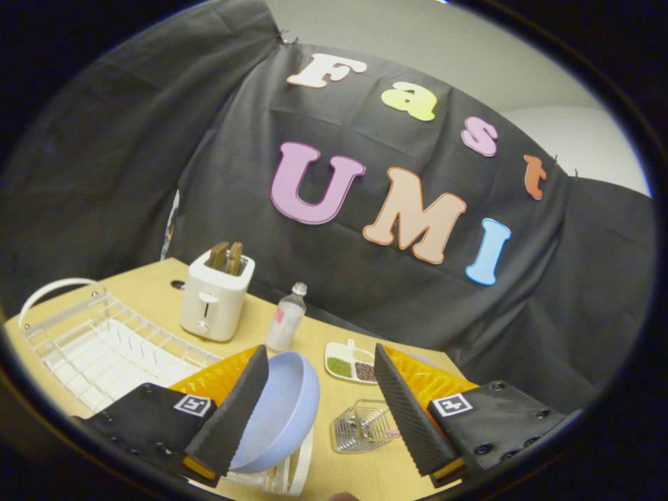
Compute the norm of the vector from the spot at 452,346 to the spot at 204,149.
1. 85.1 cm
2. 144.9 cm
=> 2.
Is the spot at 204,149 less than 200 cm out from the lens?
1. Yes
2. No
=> 1.
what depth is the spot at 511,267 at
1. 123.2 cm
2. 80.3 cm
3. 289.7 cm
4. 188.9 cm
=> 2.
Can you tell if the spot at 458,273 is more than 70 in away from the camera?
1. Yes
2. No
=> 2.
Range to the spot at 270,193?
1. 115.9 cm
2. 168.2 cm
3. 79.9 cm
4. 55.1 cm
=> 3.
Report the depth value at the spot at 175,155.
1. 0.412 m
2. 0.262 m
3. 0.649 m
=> 3.
